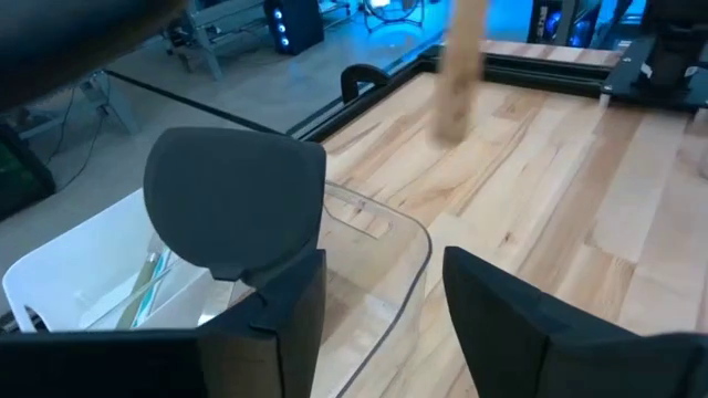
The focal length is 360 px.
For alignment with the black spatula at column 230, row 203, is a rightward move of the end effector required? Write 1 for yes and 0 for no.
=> 0
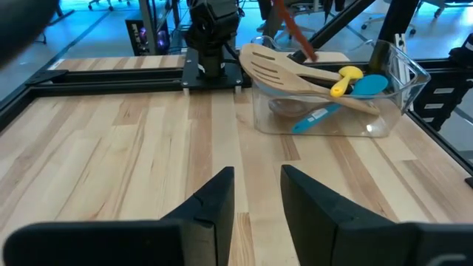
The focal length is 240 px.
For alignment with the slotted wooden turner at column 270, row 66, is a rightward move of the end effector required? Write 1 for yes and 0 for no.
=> 1
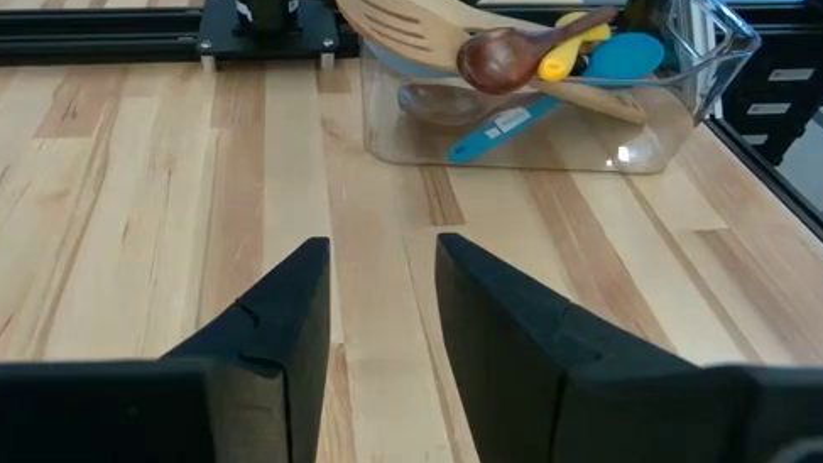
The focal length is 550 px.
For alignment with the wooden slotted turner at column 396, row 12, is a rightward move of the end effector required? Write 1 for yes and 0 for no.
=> 1
